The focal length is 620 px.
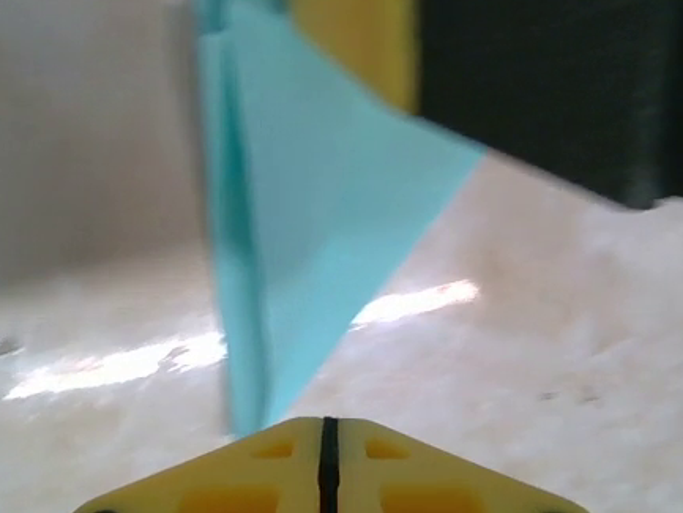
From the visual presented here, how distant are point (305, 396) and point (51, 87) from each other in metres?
0.09

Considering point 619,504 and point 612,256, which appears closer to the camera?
point 612,256

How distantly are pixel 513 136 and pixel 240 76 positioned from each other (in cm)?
6.2

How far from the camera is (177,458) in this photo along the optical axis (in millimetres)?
144

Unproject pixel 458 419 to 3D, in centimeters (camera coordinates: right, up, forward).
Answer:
(3.1, -4.3, 16.8)

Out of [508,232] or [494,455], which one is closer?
[508,232]

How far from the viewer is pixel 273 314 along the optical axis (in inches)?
5.54

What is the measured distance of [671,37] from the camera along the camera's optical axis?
70mm

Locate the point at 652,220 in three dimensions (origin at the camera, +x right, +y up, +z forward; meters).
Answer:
(0.085, 0.010, 0.170)

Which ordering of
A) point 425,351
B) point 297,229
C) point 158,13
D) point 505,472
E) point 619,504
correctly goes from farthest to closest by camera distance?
point 619,504 → point 505,472 → point 425,351 → point 297,229 → point 158,13

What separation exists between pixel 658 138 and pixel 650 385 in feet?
0.45

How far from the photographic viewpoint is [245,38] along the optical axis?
12.0cm

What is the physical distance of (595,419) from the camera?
18.6cm

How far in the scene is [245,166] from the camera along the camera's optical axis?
12.8 cm

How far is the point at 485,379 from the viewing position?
0.549 feet

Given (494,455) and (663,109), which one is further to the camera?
(494,455)

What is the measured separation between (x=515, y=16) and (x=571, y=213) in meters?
0.10

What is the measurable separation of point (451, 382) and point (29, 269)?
0.343 feet

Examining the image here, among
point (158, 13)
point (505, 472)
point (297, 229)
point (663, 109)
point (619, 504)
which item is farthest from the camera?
point (619, 504)

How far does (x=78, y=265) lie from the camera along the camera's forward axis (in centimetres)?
12.3

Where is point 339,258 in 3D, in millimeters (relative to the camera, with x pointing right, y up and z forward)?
(0, 0, 142)

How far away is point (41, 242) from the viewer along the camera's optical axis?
119 millimetres

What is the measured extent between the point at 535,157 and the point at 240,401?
0.09 meters
